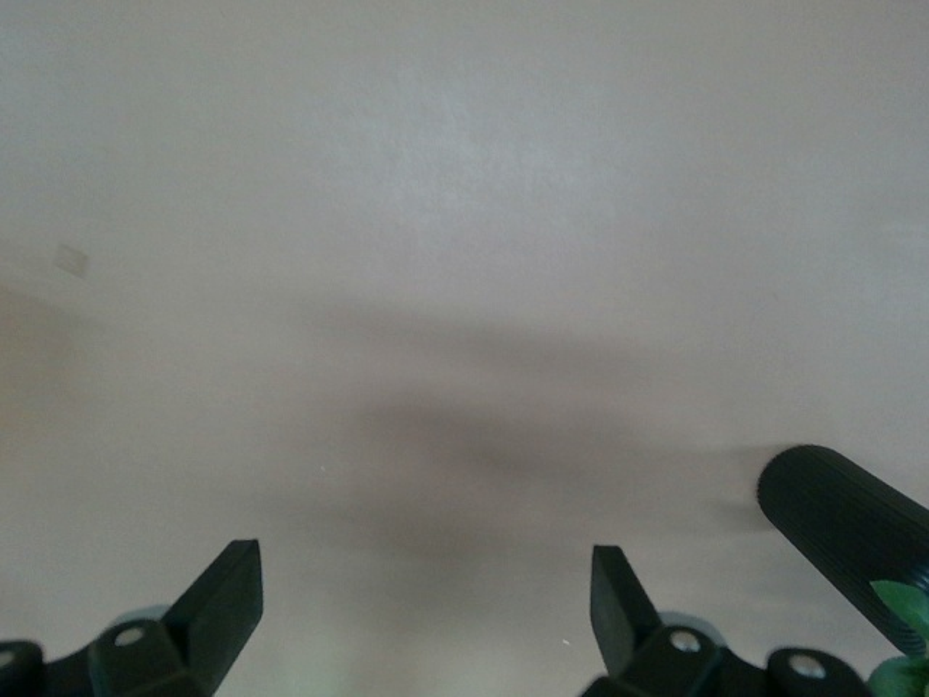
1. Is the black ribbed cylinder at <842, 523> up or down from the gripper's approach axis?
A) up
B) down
B
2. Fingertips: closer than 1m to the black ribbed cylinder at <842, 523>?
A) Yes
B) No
A
